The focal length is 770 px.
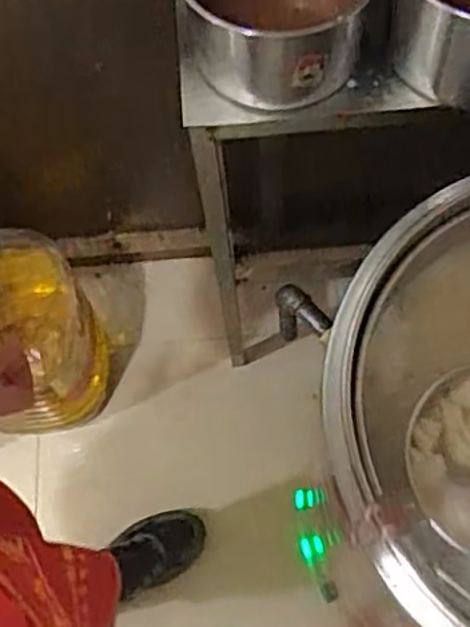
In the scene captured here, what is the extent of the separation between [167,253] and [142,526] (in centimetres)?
56.1

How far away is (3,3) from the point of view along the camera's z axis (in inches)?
43.91

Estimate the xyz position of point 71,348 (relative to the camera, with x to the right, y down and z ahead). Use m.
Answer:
(-0.276, 0.059, 1.322)

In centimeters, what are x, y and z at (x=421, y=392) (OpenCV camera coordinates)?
(17.6, 7.4, 72.4)

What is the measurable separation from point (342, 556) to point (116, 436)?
0.498 m

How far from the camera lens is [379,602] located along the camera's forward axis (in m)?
1.310

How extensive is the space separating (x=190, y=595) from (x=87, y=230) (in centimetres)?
73.6

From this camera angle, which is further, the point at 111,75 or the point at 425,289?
the point at 111,75

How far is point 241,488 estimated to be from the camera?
1.455 meters

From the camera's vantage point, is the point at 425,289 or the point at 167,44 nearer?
the point at 425,289

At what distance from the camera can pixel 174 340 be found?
5.286 feet

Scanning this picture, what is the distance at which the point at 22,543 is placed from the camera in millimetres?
619

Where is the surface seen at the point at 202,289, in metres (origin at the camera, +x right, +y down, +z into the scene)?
(-0.069, -0.051, 1.640)

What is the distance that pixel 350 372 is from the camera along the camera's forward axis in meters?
0.721

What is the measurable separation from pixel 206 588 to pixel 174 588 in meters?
0.059

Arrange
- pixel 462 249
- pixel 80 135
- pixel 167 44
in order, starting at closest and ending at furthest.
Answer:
pixel 462 249, pixel 167 44, pixel 80 135

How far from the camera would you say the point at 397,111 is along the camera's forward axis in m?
0.786

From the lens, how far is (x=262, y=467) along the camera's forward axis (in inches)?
57.75

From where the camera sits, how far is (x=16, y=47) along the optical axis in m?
1.200

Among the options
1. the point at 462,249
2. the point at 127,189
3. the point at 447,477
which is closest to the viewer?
the point at 447,477

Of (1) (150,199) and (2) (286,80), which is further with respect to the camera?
(1) (150,199)

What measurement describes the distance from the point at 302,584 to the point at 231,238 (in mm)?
690

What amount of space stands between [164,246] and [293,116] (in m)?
0.857
